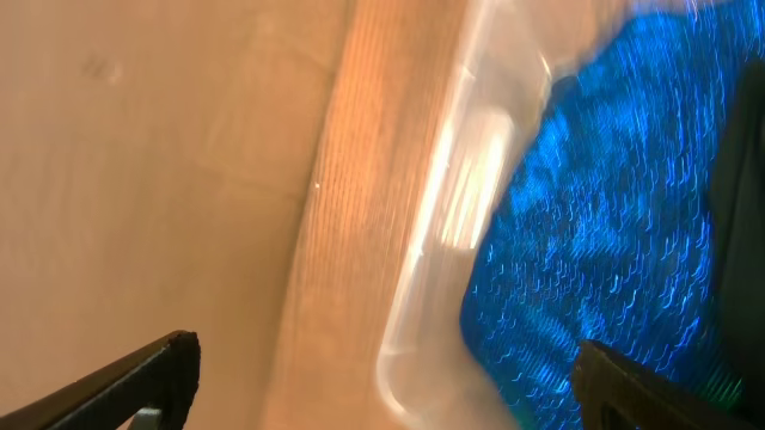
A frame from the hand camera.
To centre the glittery blue cloth @ (593, 260) by extending the frame, which side should I extend, left or right?
A) right B) left

A) right

Someone directly in front of the camera, looking back at it, wants to face the container @ (519, 61). Should they turn left or right?
A) right B) left

B) left

